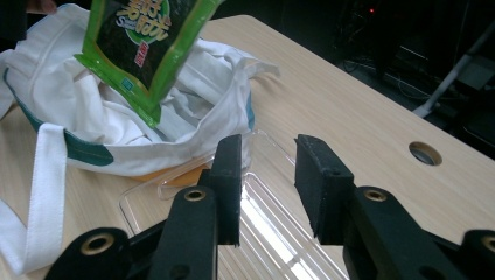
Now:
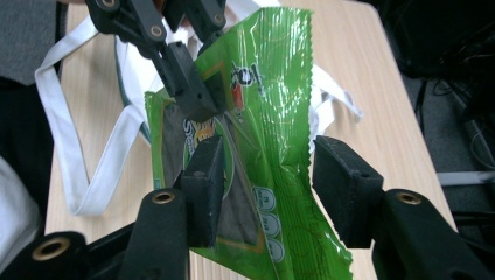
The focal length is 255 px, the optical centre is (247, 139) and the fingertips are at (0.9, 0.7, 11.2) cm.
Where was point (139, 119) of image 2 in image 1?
[60, 129]
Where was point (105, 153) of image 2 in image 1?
[35, 179]
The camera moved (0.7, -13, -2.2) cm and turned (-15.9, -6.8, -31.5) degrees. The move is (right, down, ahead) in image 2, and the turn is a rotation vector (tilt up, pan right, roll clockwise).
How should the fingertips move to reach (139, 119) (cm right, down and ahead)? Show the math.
Same point in image 1: (60, 129)
Lens distortion: small
Corrected for the turn = (60, 129) rotated by (15.9, 6.8, 31.5) degrees = (138, -31)
Disparity in y = -31 - 119 = -150 px
Pixels from centre = -31 - 139 = -170 px
Depth = (focal length * move down - pixels from centre * move ahead) / disparity = (255 * (-13) - (-170) * (-2.2)) / (-150) = (-3315 - 374) / (-150) = -3689 / (-150) = 24.6 cm
Right of the camera = (x - centre x) * depth / focal length = (139 - 247) * 24.6 / 255 = -10.4 cm
Down from the camera = (y - centre y) * depth / focal length = (119 - 139) * 24.6 / 255 = -1.9 cm
From the fingertips = (right, down, depth) - fingertips = (-10.4, -1.9, 24.6) - (0.9, 0.7, 11.2) = (-11.3, -2.6, 13.4) cm
Between the fingers? no
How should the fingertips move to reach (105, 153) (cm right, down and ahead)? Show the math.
Same point in image 1: (35, 179)
Lens distortion: small
Corrected for the turn = (35, 179) rotated by (15.9, 6.8, 31.5) degrees = (99, 5)
Disparity in y = 5 - 153 = -148 px
Pixels from centre = 5 - 139 = -134 px
Depth = (focal length * move down - pixels from centre * move ahead) / disparity = (255 * (-13) - (-134) * (-2.2)) / (-148) = (-3315 - 294.8) / (-148) = -3609.8 / (-148) = 24.4 cm
Right of the camera = (x - centre x) * depth / focal length = (105 - 247) * 24.4 / 255 = -13.6 cm
Down from the camera = (y - centre y) * depth / focal length = (153 - 139) * 24.4 / 255 = 1.3 cm
From the fingertips = (right, down, depth) - fingertips = (-13.6, 1.3, 24.4) - (0.9, 0.7, 11.2) = (-14.5, 0.6, 13.2) cm
Between the fingers? no
